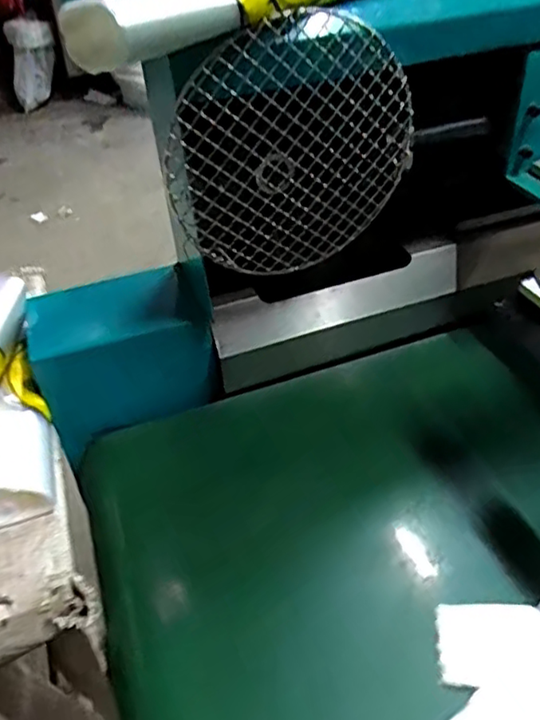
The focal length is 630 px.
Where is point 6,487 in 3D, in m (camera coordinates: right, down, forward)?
(-0.218, 0.105, 0.524)

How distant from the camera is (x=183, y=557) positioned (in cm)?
53.7

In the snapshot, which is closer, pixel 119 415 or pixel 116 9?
pixel 116 9

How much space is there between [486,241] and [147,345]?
0.364 m

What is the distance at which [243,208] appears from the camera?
1.693 ft

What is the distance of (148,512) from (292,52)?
0.389 m

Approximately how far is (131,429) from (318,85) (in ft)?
1.201

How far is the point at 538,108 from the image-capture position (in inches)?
21.85

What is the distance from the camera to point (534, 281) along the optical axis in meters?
0.464

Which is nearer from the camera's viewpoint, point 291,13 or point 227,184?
point 291,13

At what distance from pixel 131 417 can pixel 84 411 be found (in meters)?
0.047

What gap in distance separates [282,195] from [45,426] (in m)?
0.310

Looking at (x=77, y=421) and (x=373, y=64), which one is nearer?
(x=373, y=64)

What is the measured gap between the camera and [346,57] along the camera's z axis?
1.502ft

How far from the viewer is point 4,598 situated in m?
0.480

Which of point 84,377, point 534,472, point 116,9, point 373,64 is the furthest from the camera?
point 84,377

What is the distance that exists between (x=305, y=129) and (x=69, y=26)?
0.182 metres

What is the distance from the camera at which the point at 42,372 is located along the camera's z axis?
0.591 m

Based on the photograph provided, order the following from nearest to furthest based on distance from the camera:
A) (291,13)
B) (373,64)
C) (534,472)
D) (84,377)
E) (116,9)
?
(116,9), (291,13), (373,64), (534,472), (84,377)

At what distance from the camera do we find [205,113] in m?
0.448

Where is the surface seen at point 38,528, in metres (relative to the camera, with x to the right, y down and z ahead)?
(-0.194, 0.141, 0.533)

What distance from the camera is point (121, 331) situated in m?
0.616

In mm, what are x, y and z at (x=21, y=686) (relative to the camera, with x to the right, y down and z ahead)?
(-291, 382, 747)
